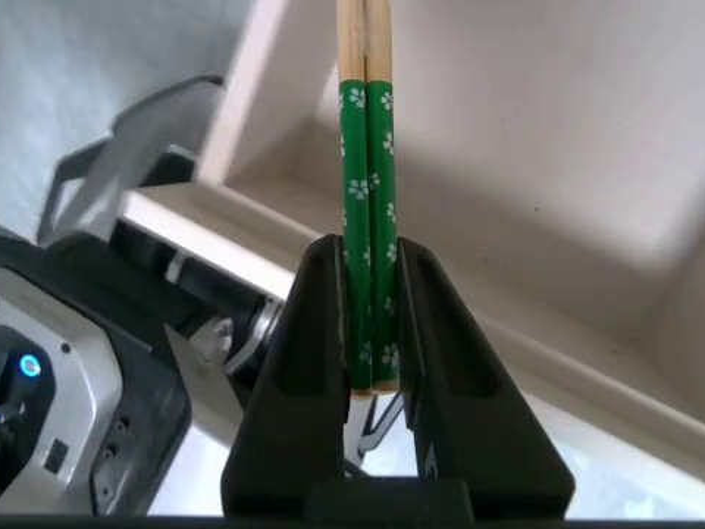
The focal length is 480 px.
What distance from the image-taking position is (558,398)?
257 mm

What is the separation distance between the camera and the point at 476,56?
1.299ft

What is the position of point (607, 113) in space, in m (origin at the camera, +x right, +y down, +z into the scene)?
(0.201, -0.119, 0.387)

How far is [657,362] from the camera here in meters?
0.34

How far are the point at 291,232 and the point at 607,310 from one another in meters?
0.28

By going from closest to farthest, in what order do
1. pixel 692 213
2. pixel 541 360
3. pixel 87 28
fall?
pixel 541 360, pixel 692 213, pixel 87 28

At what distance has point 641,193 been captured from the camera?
1.282 feet

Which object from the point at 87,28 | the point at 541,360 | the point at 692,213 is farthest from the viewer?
the point at 87,28

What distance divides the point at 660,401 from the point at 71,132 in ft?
3.36

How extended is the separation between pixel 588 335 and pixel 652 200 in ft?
0.41

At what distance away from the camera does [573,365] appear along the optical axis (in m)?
0.27

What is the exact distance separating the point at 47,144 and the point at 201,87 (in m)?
0.51

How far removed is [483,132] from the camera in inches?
15.93

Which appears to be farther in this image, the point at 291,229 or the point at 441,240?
the point at 441,240

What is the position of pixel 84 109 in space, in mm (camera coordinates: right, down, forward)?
(-511, -295, 892)

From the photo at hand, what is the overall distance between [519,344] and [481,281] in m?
0.13

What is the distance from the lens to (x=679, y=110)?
0.38m

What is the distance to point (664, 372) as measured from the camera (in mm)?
330

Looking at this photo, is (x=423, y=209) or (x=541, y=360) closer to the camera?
(x=541, y=360)

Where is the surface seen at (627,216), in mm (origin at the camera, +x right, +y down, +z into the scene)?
(221, -38, 394)

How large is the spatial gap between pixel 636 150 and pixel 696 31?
9.1 centimetres

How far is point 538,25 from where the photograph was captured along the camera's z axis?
1.259 ft
